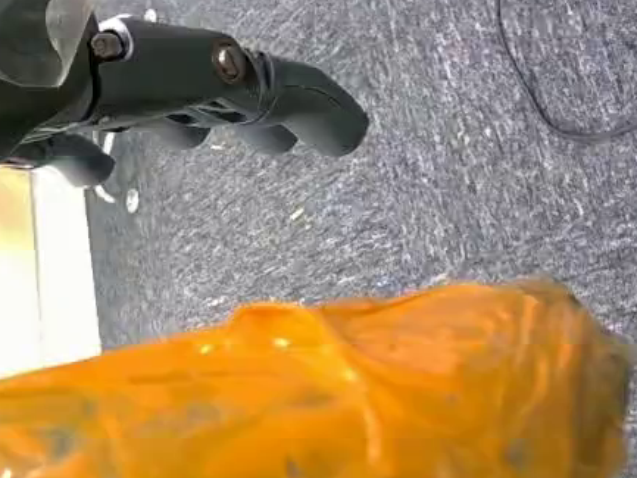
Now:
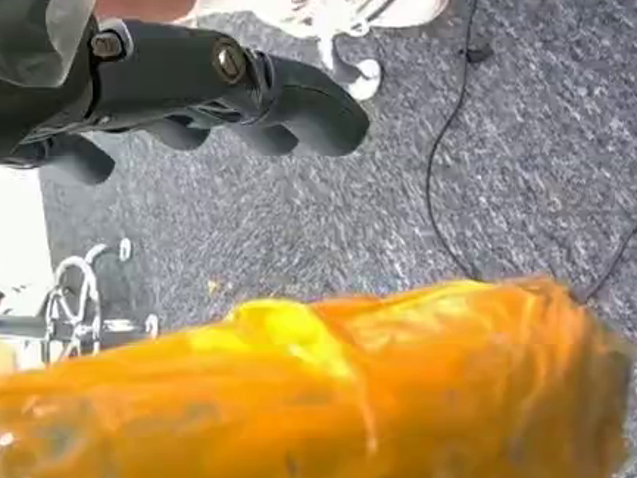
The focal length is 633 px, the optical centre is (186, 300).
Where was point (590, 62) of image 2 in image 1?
out of view
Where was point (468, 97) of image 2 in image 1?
out of view
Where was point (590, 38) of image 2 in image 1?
out of view
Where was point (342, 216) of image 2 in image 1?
[395, 1]
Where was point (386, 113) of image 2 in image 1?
out of view
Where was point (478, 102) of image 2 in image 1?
out of view
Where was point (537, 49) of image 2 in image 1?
out of view
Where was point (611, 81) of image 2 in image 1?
out of view
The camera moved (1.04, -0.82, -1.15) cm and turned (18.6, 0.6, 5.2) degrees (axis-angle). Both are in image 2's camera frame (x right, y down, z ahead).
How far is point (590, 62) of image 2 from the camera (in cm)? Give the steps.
Match in image 1: out of view, so can't triangulate
Depth by eye ~ 52.3 cm
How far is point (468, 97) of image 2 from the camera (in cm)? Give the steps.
Match in image 1: out of view, so can't triangulate
Depth by eye ~ 62.1 cm
